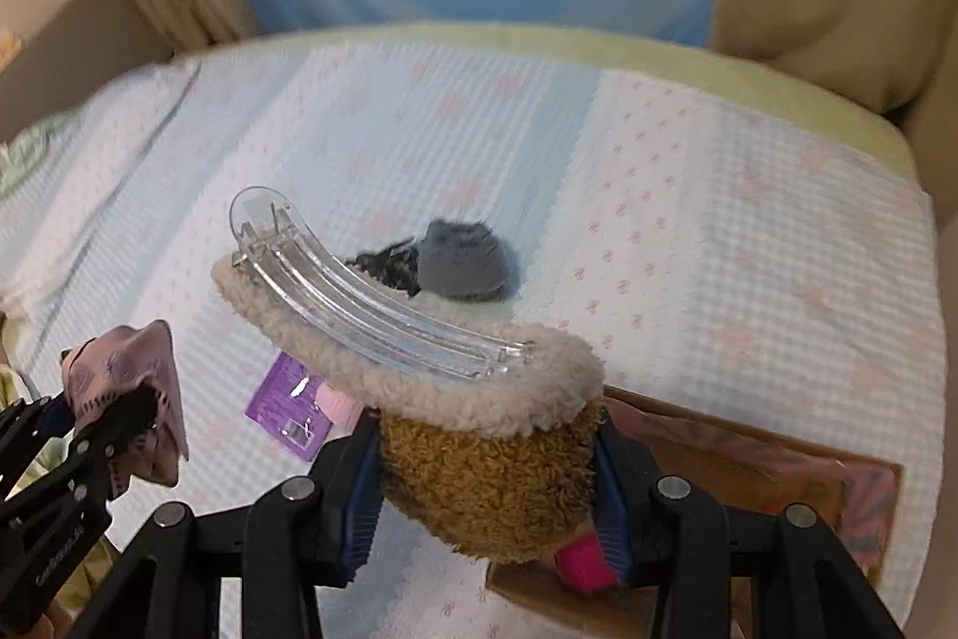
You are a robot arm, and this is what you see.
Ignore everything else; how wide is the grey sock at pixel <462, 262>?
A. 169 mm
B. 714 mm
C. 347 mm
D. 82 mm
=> D
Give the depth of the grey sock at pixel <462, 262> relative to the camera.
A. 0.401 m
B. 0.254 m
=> A
